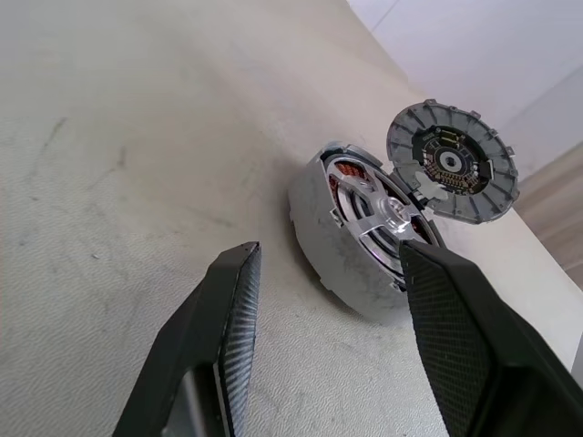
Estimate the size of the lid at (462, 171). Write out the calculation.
Real size ≈ 8.2 cm
Edge pixels: (402, 111), (504, 212)
Apparent size = √((504 - 402)² + (212 - 111)²) = 144 px
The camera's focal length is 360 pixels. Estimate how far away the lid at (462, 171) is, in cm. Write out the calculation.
Depth = focal length · real size / apparent size = 360 · 8.2 / 144 = 20.5 cm
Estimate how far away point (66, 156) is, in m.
0.116
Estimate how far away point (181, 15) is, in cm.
22.0
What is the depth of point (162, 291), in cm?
10.7
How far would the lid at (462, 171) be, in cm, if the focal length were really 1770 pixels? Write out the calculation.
Depth = focal length · real size / apparent size = 1770 · 8.2 / 144 = 100.8 cm
